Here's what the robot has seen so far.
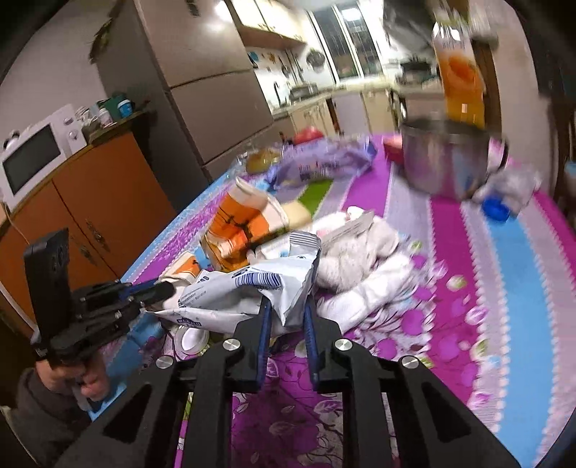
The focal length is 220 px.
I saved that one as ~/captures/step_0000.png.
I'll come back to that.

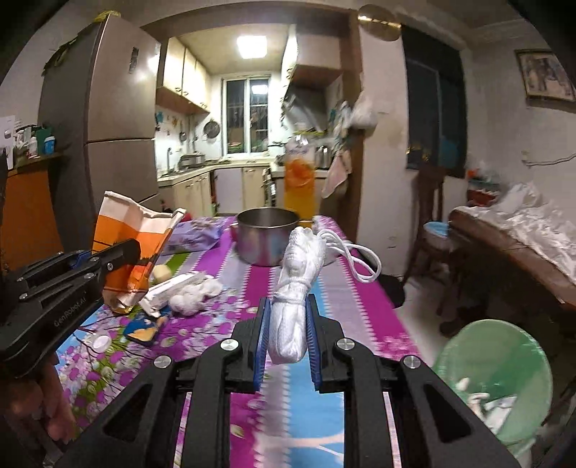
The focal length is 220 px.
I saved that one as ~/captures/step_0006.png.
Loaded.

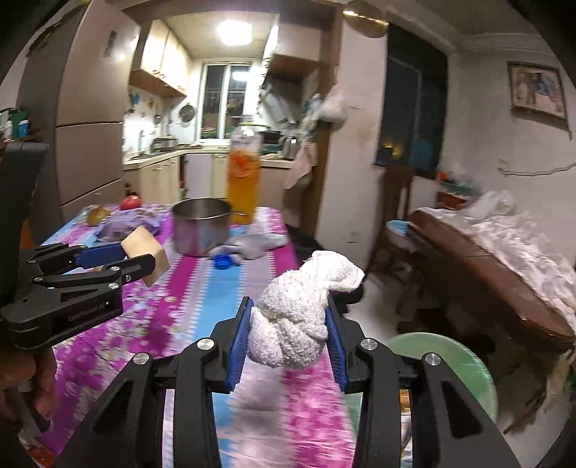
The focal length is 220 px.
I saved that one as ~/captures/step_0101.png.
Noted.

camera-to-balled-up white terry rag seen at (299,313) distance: 10 centimeters.
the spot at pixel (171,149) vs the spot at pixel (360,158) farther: The spot at pixel (171,149).
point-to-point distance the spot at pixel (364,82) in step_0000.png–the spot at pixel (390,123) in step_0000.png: 79 centimeters.
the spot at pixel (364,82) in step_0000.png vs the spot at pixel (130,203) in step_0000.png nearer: The spot at pixel (130,203) in step_0000.png.
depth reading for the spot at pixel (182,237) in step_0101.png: 42 centimeters.
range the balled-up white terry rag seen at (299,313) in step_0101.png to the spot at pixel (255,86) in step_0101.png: 378 centimeters.
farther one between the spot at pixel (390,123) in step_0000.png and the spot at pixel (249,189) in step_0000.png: The spot at pixel (390,123) in step_0000.png.
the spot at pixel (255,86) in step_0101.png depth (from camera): 283 centimeters.
